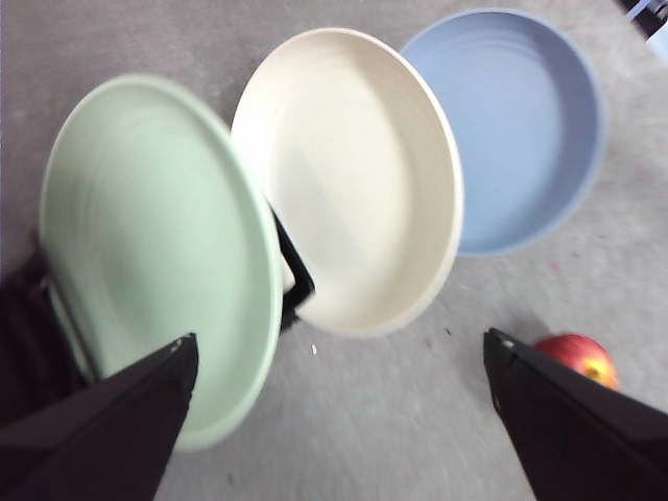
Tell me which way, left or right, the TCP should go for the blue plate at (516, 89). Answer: Right
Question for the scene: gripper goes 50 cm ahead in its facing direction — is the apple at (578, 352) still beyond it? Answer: Nope
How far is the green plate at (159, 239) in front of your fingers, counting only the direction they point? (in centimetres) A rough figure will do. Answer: 17 cm
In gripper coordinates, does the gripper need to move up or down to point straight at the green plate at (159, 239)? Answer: Down
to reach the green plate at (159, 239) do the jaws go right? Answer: Nope
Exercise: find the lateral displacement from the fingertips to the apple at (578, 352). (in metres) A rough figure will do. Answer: Right: 0.19 m
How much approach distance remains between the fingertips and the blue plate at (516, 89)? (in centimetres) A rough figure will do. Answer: 31 cm
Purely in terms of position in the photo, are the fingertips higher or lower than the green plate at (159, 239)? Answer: Lower
